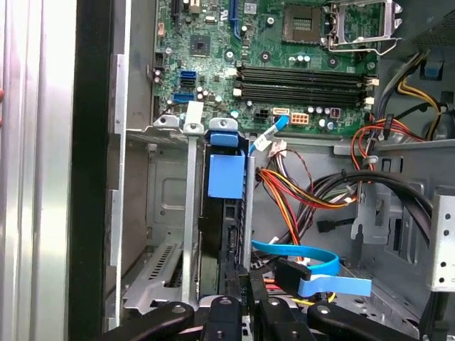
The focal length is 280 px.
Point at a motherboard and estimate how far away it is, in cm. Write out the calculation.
Pixel: (253, 58)
Opposite edges: (154, 63), (375, 69)
Apparent span = sqrt((375 - 154)^2 + (69 - 63)^2) = 221 px
Physical span ≈ 24.5 cm
Depth = focal length * physical span / apparent span = 280 * 24.5 / 221 = 31.0 cm
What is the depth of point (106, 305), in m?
0.165
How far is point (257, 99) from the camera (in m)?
0.306
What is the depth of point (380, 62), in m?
0.323
